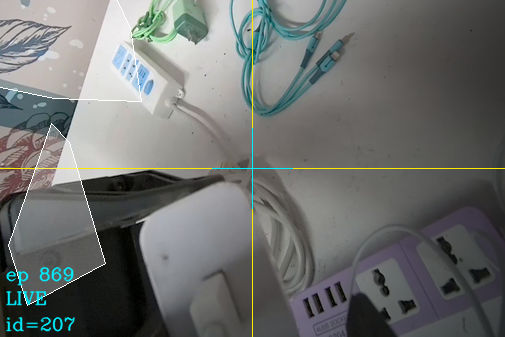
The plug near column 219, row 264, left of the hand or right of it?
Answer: left
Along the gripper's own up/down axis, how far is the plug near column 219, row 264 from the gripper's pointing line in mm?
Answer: up: 22
